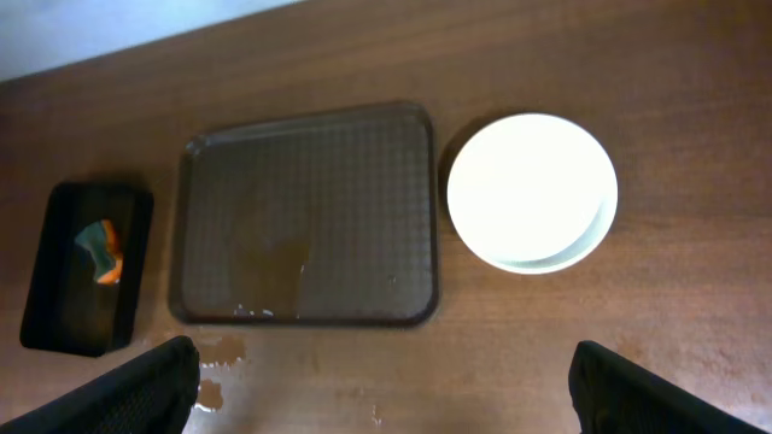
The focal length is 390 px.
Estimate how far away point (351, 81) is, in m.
0.588
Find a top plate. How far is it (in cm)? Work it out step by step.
Position in the image: (531, 191)
Edges: (446, 194), (618, 194)
Size in the image = 618 - 446 = 172 px
True size: about 19.1 cm
Depth = focal length * true size / size in the image = 390 * 19.1 / 172 = 43.3 cm
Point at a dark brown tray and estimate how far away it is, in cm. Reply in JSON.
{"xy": [308, 215], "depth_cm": 56.0}
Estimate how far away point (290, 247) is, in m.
0.557
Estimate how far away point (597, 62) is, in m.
0.494
